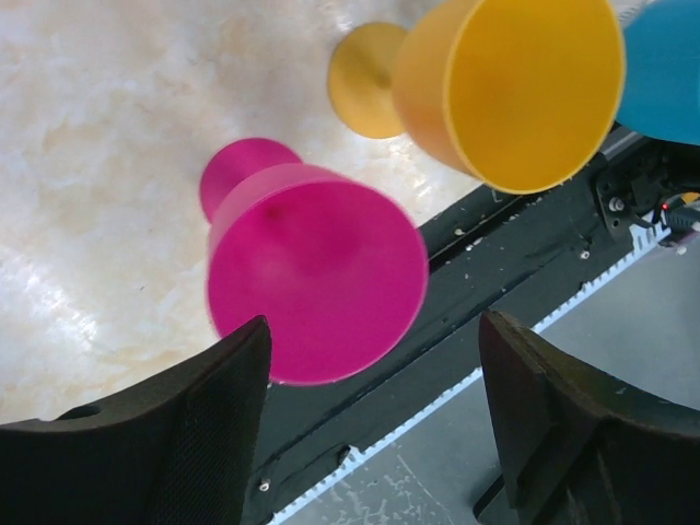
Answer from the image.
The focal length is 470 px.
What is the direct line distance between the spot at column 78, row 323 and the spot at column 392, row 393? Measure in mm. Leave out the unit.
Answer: 245
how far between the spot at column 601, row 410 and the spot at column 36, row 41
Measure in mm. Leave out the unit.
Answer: 311
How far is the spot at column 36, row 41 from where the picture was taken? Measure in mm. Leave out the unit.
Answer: 259
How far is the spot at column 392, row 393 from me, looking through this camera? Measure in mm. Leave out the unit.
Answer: 411
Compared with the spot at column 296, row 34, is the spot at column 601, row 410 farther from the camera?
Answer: no
